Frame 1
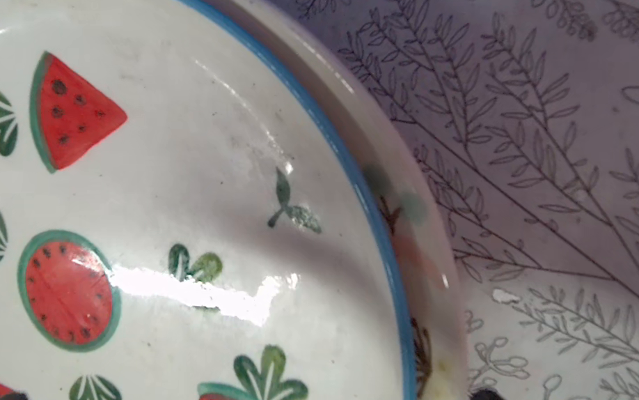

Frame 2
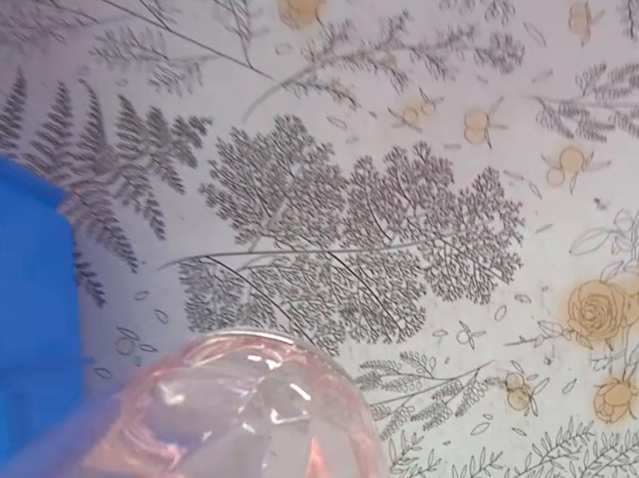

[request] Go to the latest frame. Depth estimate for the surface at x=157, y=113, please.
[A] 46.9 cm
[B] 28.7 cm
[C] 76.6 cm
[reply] B
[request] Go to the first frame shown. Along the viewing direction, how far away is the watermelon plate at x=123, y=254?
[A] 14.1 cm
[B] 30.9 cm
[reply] A
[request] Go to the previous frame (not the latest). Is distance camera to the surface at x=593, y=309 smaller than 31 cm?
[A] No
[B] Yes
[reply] B
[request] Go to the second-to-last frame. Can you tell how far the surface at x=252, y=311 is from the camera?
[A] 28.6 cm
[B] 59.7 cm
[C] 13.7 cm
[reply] C
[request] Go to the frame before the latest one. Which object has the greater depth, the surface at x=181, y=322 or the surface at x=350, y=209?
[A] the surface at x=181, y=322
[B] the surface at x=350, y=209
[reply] A
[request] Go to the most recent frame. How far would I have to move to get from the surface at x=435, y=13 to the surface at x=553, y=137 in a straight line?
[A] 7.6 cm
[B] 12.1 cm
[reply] A
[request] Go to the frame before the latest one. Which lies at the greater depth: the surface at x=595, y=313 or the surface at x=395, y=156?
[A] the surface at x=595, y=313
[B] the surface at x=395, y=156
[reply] A
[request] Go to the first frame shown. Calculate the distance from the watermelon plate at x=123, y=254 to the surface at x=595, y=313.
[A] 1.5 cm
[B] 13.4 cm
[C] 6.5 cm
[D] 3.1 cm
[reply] B
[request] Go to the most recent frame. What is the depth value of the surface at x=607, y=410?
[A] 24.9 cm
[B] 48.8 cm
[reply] A
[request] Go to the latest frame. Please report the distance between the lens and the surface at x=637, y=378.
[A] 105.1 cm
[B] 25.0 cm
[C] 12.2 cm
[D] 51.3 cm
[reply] B
